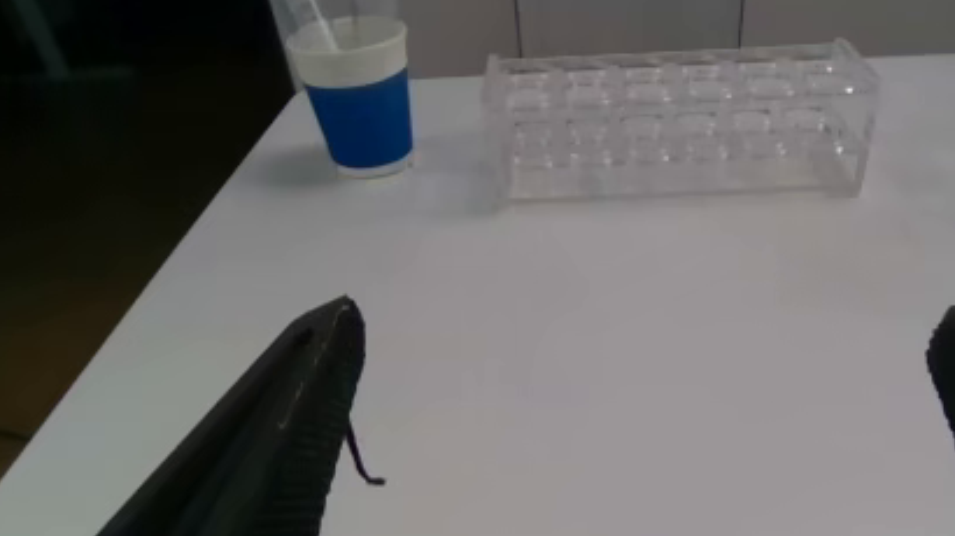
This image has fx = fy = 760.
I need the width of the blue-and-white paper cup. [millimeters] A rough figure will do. 64 millimeters
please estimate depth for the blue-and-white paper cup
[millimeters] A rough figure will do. 483 millimeters
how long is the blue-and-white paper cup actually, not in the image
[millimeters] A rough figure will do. 106 millimeters
